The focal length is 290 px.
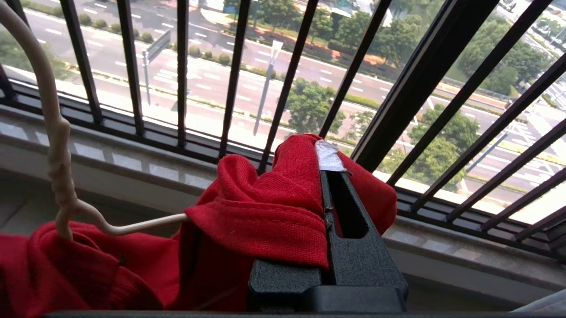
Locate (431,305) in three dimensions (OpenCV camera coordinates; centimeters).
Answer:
(54.2, 54.3, 104.5)

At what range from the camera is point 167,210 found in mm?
998

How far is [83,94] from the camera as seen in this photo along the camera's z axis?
0.845 m

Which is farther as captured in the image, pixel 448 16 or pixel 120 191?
pixel 120 191

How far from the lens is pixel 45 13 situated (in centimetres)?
68.0

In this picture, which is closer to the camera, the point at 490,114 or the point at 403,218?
the point at 490,114

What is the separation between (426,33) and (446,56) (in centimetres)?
6.6

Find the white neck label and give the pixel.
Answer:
(329, 155)

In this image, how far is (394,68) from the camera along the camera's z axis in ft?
2.204

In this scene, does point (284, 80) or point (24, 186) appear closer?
point (284, 80)

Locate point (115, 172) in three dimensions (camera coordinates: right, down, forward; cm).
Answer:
(-52.0, 4.1, 86.7)

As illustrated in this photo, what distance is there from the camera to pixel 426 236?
91.6 cm

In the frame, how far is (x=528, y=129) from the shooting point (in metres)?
0.710

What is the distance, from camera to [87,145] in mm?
843

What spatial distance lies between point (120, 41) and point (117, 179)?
0.421m

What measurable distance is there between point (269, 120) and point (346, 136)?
229mm

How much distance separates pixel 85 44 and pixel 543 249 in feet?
4.848

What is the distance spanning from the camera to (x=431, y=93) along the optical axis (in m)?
0.691
